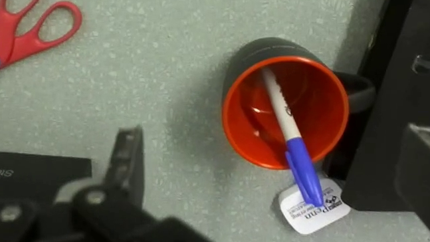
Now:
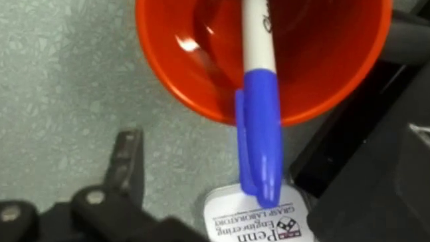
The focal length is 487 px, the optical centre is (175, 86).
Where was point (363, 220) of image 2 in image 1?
[371, 189]
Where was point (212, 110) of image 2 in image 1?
[275, 164]
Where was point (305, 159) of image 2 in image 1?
[329, 159]
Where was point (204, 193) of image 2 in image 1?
[276, 197]
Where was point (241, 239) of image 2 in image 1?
[307, 216]
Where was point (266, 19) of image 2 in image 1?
[287, 108]
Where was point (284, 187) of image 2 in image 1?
[323, 183]
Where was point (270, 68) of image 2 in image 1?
[298, 136]
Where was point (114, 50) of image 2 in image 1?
[198, 133]
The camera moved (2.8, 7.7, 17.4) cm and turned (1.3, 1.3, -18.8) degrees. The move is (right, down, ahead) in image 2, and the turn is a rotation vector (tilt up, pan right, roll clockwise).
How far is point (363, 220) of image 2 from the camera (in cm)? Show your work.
In image 1: (371, 189)
Lens distortion: small
Without the rotation = (371, 189) rotated by (-1.3, -1.3, 18.8) degrees = (314, 255)
Shift in x = 314 - 363 = -49 px
Pixels from centre = 314 - 175 = 139 px
Depth = (focal length * move right - pixels from centre * move ahead) / shift = (487 * 2.8 - 139 * 17.4) / (-49) = (1363.6 - 2418.6) / (-49) = -1055 / (-49) = 21.5 cm
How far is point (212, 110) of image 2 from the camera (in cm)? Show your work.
In image 1: (275, 164)
Lens distortion: small
Without the rotation = (275, 164) rotated by (-1.3, -1.3, 18.8) degrees = (232, 201)
Shift in y = 201 - 110 = 91 px
Pixels from centre = 201 - 86 = 115 px
Depth = (focal length * move down - pixels from centre * move ahead) / shift = (487 * 7.7 - 115 * 17.4) / 91 = (3749.9 - 2001) / 91 = 1748.9 / 91 = 19.2 cm
